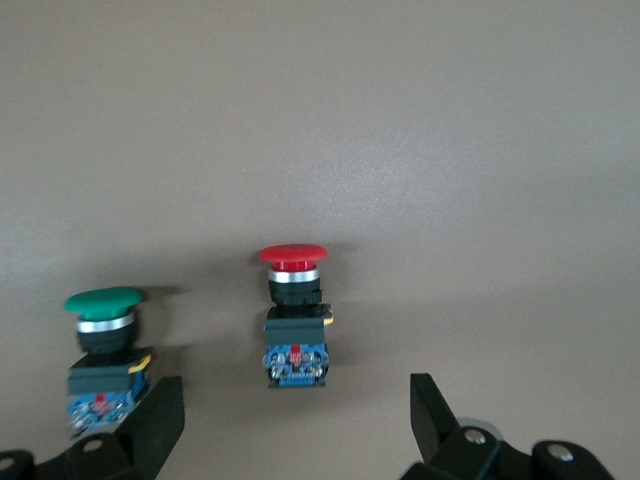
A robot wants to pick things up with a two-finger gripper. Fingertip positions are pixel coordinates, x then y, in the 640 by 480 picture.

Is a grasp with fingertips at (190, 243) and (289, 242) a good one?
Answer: No

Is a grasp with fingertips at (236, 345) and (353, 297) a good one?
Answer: Yes

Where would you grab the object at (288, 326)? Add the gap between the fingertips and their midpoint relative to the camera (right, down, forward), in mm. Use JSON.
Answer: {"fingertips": [[250, 312], [346, 308]], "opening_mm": 59, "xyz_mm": [-14, 42, 239]}

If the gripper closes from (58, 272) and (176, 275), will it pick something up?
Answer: No

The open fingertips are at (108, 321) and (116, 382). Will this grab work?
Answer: No

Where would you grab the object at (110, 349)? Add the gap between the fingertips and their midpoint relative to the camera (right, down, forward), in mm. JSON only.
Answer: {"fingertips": [[70, 353], [167, 350]], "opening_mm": 59, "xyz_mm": [-125, 68, 237]}

